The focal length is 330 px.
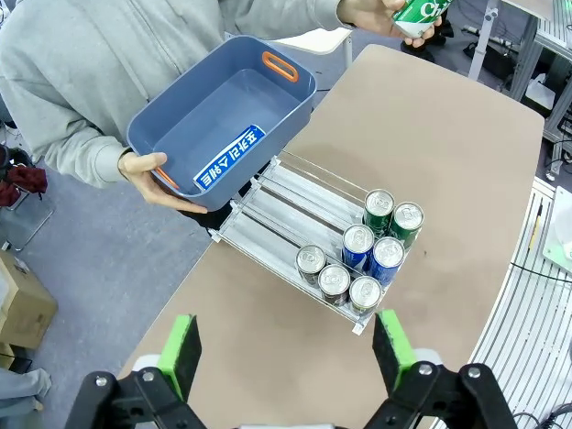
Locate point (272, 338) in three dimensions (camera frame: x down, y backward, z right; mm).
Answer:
(243, -615, -26)

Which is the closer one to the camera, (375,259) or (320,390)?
(375,259)

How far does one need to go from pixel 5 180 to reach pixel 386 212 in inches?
93.77

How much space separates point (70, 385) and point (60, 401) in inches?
5.78

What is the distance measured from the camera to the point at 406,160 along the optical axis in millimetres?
732

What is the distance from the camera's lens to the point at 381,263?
504 millimetres

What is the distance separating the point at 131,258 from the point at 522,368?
1887 millimetres

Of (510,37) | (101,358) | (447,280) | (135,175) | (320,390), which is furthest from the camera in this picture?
(510,37)

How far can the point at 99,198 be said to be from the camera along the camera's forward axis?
2.009m

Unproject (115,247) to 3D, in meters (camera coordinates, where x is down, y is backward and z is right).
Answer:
(0.197, -1.818, -1.041)

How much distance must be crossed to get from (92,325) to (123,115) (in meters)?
1.574

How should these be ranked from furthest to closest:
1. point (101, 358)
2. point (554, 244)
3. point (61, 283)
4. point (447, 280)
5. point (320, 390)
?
1. point (61, 283)
2. point (101, 358)
3. point (554, 244)
4. point (447, 280)
5. point (320, 390)

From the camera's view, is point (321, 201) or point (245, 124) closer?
point (245, 124)

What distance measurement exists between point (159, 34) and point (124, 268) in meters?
1.562

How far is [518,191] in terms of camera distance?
651 mm

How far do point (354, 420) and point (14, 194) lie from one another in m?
2.382

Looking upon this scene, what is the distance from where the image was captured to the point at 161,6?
0.487 metres

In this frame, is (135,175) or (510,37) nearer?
(135,175)

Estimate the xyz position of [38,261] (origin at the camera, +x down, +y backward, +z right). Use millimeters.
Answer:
(336, -1882, -1775)

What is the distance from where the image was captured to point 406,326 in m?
0.582

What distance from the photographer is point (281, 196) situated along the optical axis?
0.741m

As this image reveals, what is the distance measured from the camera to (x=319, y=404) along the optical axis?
1.791ft

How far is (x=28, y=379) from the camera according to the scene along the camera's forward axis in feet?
4.361
